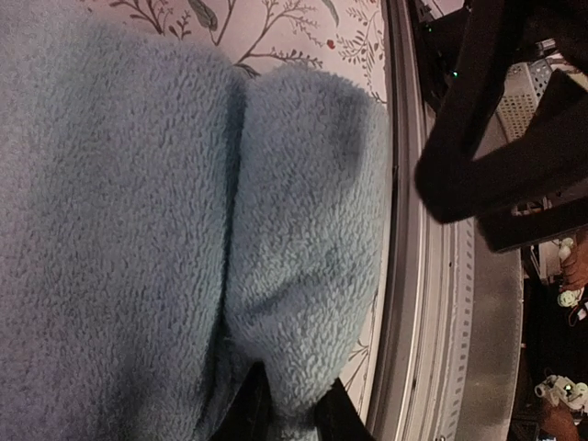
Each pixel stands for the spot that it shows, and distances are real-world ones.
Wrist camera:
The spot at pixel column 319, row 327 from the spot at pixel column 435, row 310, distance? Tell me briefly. Best guess: 175mm.
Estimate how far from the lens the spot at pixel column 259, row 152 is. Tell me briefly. I'd estimate 87mm.
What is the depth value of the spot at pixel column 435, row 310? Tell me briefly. Approximately 212mm.
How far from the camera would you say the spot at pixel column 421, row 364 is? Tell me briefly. It's about 191mm away.
